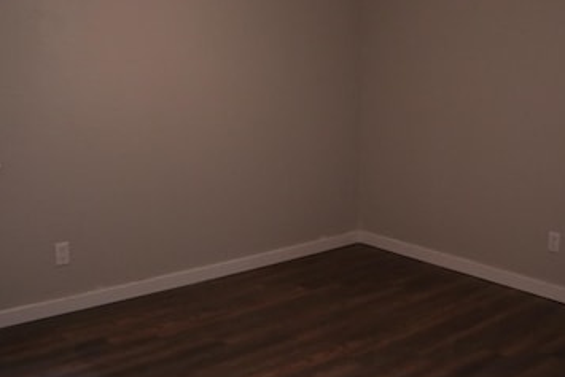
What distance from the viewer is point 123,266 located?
13.6ft

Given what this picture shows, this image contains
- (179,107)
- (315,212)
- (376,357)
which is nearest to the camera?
(376,357)

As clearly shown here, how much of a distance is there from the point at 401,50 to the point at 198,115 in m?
1.55

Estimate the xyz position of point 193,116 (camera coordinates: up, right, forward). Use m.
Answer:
(0.45, -0.55, 4.28)

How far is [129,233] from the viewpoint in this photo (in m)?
4.14

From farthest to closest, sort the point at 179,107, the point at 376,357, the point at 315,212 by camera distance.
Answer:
the point at 315,212 > the point at 179,107 > the point at 376,357

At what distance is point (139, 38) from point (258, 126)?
1.03 meters

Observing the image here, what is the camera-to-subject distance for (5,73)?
3.56 metres

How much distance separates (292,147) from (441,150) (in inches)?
40.1

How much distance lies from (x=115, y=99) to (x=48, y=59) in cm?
44

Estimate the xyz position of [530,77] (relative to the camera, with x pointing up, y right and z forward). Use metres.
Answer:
(0.67, 1.48, 4.12)

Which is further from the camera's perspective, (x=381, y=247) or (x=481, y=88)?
(x=381, y=247)

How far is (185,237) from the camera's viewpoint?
4384 millimetres

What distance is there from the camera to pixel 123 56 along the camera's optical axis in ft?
12.9

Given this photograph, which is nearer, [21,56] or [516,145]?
[21,56]

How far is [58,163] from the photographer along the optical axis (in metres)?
3.81

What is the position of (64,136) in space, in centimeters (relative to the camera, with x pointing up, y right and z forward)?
(29, -120, 381)

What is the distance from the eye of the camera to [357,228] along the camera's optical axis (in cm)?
535

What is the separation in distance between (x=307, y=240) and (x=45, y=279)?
1911 mm

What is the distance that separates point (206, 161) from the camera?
439 cm

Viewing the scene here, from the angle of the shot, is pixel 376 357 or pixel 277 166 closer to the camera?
pixel 376 357

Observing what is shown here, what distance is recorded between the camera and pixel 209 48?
14.1ft

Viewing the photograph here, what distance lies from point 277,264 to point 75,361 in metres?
1.76
